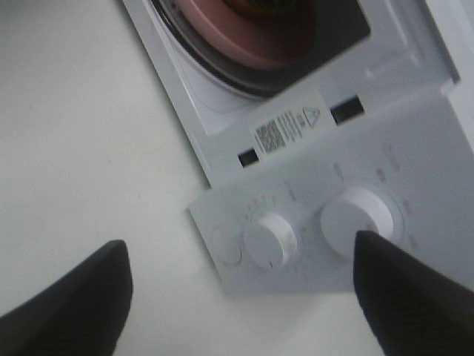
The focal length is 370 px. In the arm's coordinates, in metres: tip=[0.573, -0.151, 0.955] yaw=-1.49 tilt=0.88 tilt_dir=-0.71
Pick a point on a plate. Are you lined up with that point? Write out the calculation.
Plate: at (244, 30)
Where the gripper would land if it went straight down: (48, 251)
Error right in the picture ≈ 0.149 m
Error up in the picture ≈ 0.216 m
Picture right, in the arm's axes = (cos(yaw), sin(yaw)) = (cos(-1.49), sin(-1.49)) = (0.081, -0.997)
Picture up, in the arm's axes = (-sin(yaw), cos(yaw)) = (0.997, 0.081)
Move = error right × picture right + error up × picture up = 0.149 × (0.081, -0.997) + 0.216 × (0.997, 0.081) = (0.227, -0.131) m
Target = tip + move = (0.573, -0.151) + (0.227, -0.131) = (0.800, -0.282) m
Length of the move = √(0.227² + (-0.131)²) = 0.262 m
Lined up (within 0.02 m)? 0.262 ≥ 0.02, so no
